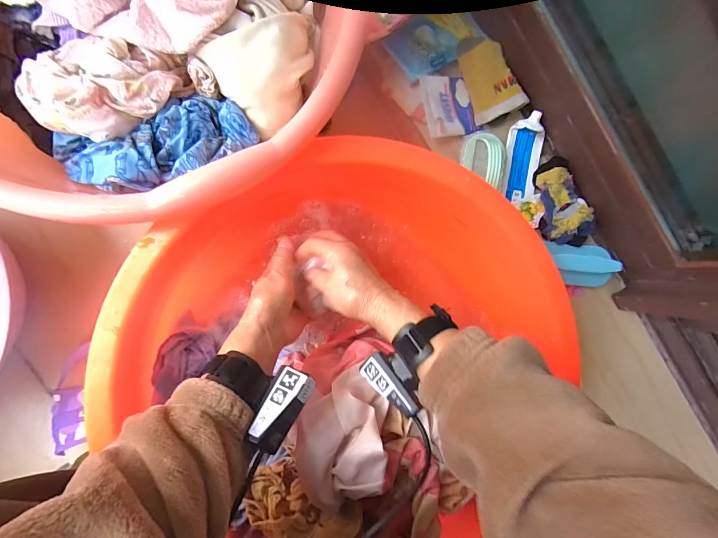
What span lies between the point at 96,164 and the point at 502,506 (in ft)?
1.539

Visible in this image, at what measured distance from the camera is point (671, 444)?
54.0cm

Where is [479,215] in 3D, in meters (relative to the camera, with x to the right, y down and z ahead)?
(0.142, -0.064, 0.410)

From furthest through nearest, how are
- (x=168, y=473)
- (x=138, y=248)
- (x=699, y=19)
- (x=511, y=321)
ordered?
1. (x=699, y=19)
2. (x=511, y=321)
3. (x=138, y=248)
4. (x=168, y=473)

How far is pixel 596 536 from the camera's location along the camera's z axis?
0.583ft

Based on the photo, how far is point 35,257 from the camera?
459 millimetres

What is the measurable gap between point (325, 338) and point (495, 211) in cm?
26.9

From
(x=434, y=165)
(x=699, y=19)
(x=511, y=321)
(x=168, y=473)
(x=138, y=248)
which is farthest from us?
(x=699, y=19)

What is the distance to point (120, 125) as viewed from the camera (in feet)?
1.197

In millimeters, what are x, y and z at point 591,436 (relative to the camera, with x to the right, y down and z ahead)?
(141, 101, 211)

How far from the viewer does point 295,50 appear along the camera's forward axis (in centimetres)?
40.2

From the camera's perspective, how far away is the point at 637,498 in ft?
0.600

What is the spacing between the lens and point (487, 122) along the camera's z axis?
46.3 cm

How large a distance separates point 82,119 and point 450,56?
0.433m

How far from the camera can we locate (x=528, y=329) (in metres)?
0.441

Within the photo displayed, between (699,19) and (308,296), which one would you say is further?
(699,19)

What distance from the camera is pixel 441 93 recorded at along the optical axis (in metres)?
0.459

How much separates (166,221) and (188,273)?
8.4 cm

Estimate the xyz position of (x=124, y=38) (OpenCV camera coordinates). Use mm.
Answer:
(-245, -241, 364)

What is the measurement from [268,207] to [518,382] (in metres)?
0.328

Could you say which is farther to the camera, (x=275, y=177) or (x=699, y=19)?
(x=699, y=19)

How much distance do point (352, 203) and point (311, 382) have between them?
0.254m

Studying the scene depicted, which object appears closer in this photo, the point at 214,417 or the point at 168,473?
the point at 168,473
